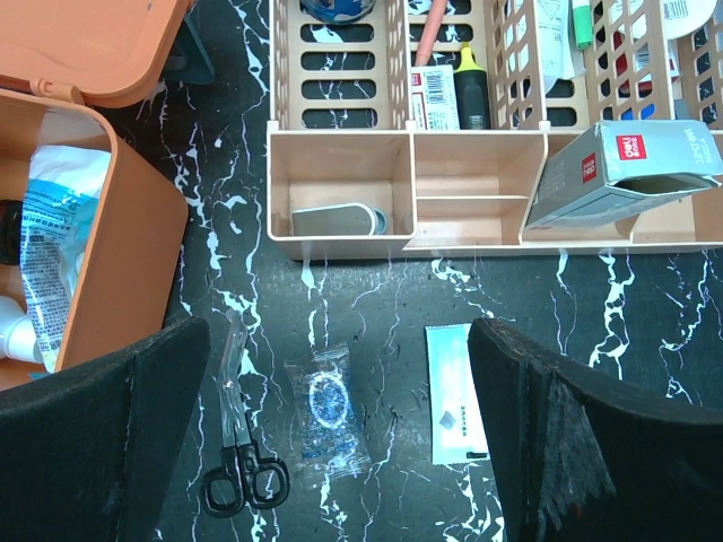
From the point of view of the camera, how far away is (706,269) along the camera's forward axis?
1.152ft

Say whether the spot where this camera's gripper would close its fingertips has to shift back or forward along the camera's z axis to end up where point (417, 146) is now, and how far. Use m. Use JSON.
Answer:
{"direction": "forward", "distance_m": 0.127}

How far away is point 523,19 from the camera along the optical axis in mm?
288

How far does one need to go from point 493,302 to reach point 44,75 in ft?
1.010

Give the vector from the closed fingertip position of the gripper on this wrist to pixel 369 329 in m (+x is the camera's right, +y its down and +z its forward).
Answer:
(0.014, 0.024, 0.184)

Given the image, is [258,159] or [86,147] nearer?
[86,147]

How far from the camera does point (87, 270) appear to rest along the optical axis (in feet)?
0.665

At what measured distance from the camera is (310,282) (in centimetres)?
33.4

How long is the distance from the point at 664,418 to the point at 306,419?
0.894 feet

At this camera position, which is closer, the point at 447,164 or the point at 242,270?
the point at 447,164

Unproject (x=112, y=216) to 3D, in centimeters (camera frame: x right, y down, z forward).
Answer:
(-12.5, -2.9, 22.0)

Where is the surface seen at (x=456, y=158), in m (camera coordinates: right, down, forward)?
(0.063, -0.078, 0.298)

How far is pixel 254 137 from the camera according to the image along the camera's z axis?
0.343 metres

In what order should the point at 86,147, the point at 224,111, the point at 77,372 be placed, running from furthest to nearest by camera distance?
the point at 224,111 → the point at 86,147 → the point at 77,372

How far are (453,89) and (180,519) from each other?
0.373m

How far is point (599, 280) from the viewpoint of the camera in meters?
0.346

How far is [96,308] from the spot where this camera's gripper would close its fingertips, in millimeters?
137

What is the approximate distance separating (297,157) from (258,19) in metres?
0.149

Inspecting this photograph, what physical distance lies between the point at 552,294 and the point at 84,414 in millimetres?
330

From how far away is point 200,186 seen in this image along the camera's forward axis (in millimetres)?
337

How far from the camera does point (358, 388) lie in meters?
0.329

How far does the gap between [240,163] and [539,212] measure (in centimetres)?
21.9

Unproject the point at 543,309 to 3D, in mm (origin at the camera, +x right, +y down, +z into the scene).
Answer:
(140, 27, 341)

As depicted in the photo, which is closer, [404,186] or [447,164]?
[404,186]

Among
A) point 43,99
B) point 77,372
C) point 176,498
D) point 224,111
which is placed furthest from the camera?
point 224,111

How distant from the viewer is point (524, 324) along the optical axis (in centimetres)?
34.0

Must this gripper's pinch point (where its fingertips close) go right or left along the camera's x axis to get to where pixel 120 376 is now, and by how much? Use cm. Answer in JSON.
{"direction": "left", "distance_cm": 4.2}
